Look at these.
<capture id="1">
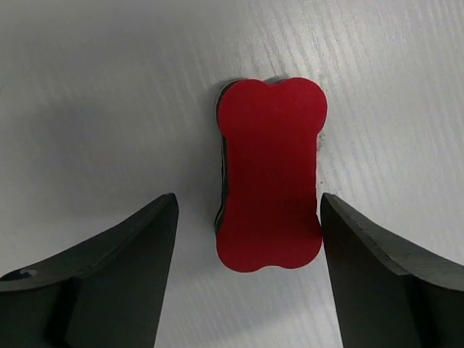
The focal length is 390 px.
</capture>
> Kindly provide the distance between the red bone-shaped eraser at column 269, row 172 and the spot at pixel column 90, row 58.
3.1 inches.
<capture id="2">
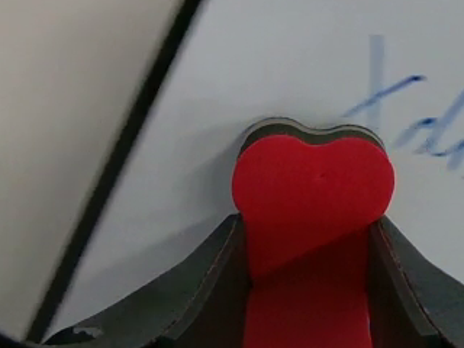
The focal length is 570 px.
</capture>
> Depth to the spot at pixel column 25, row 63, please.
9.3 inches.
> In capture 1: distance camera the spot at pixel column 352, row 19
5.6 inches.
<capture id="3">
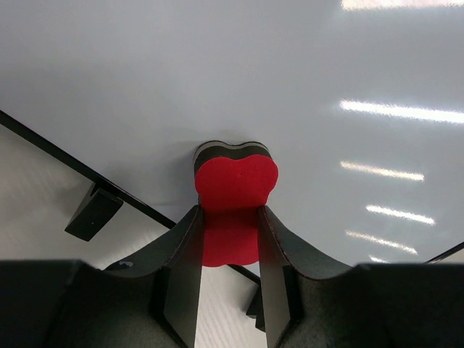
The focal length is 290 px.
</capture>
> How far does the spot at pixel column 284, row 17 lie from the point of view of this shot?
4.4 inches.
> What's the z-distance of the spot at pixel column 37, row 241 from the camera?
5.8 inches.
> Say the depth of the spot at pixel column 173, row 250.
3.4 inches.
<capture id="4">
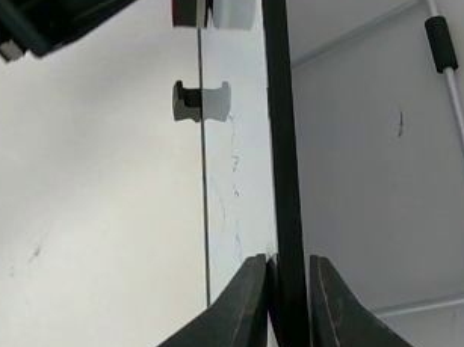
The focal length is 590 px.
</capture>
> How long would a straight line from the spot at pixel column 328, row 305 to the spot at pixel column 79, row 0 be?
8.3 inches.
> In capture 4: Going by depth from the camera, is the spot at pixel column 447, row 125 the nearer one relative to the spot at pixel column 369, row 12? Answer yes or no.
Yes.
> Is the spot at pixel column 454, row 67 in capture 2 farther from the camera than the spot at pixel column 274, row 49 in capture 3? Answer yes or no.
Yes.
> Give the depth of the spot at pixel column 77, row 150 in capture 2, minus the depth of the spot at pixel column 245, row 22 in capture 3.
4.8 inches.
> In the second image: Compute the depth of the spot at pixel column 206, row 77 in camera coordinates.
5.4 inches.
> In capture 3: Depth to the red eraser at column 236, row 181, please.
5.2 inches.
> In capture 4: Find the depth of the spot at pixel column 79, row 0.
10.7 inches.
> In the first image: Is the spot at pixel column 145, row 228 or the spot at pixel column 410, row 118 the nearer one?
The spot at pixel column 145, row 228.
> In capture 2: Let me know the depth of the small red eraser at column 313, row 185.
5.2 inches.
